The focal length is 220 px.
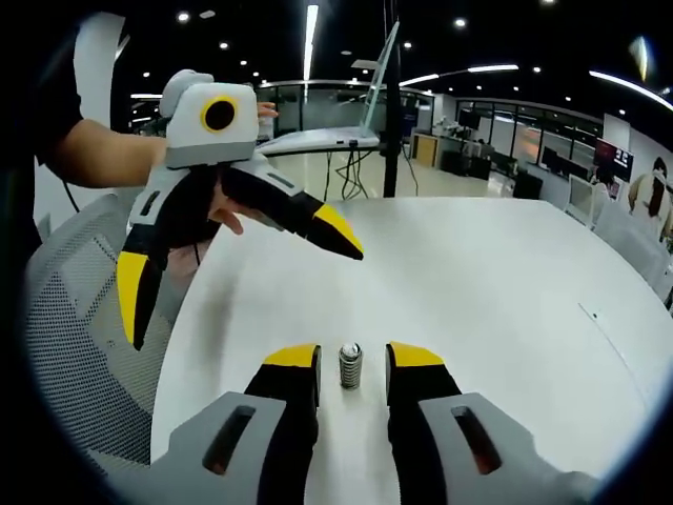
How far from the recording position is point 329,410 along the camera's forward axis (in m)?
0.141

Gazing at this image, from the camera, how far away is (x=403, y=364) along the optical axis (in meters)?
0.083

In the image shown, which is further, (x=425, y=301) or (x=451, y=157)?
(x=451, y=157)

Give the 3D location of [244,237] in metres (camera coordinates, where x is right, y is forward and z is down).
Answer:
(-0.183, 0.377, -0.021)

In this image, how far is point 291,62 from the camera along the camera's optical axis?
3.812 m

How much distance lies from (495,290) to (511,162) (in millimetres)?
5588

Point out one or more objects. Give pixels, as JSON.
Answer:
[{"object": "sprung pin", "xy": [351, 364]}]

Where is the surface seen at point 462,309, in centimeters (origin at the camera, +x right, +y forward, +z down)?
(14.0, 23.3, 7.3)

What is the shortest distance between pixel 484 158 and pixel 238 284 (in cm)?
563.5

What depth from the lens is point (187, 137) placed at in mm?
114

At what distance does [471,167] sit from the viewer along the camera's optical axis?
421.8 centimetres

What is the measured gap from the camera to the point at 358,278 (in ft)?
0.939

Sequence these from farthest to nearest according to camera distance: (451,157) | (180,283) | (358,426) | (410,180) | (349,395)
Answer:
(451,157) → (410,180) → (180,283) → (349,395) → (358,426)

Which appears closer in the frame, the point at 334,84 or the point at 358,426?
the point at 358,426

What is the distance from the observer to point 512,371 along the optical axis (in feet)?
0.494

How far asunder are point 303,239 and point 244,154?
22.0cm

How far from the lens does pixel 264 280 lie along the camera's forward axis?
278 mm

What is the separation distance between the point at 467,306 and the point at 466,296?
0.019m
